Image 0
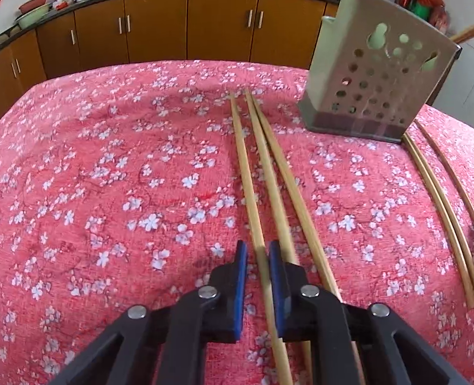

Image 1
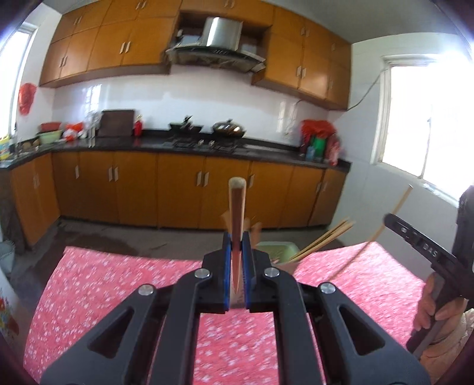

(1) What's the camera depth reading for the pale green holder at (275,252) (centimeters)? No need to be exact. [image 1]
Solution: 37 centimetres
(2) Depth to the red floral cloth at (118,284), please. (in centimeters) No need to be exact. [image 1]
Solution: 32 centimetres
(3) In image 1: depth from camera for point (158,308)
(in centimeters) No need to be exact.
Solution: 6 centimetres
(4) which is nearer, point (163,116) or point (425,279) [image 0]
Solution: Point (425,279)
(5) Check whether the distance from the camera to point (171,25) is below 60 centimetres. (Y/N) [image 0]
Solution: N
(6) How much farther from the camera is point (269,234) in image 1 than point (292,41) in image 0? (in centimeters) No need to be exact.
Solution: 71 centimetres
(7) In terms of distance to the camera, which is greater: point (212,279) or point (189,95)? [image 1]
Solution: Point (189,95)
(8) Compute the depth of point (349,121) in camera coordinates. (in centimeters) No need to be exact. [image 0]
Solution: 20 centimetres
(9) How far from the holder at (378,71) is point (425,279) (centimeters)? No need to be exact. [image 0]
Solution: 17 centimetres
